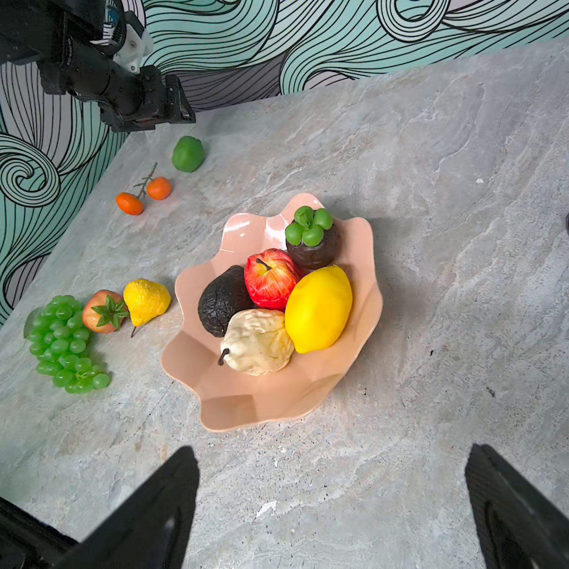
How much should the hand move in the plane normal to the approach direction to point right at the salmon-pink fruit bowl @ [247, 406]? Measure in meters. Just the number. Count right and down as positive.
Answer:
(-0.078, 0.154)
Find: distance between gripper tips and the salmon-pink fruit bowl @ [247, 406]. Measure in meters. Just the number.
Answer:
0.239
